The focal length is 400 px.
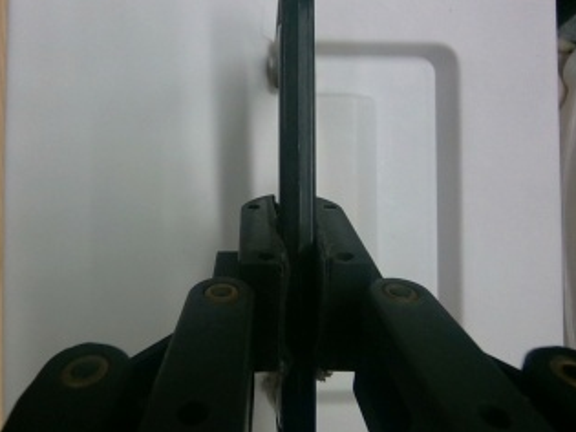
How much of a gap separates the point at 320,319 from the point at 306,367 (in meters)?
0.013

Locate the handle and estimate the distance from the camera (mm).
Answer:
(297, 107), 91 mm

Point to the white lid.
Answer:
(138, 180)

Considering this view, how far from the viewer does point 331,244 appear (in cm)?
8.6

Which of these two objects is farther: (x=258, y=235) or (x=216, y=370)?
(x=258, y=235)

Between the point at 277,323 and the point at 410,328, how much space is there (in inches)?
1.02

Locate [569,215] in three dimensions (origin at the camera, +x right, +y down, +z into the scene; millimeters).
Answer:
(197, -1, 298)

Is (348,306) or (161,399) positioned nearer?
(161,399)

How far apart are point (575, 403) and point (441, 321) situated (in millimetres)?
19

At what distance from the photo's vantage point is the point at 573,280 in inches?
11.64

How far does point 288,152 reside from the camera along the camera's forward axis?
9.1 centimetres

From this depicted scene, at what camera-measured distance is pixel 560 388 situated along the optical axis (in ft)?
0.197

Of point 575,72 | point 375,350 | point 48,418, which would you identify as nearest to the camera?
point 48,418

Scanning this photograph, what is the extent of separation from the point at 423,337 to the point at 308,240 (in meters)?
0.034

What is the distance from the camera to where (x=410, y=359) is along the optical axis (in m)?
0.060

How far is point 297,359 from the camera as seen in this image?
87 millimetres

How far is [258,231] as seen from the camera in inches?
3.55

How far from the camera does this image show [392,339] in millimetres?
65

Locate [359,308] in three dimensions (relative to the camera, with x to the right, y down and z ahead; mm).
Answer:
(14, 19, 81)
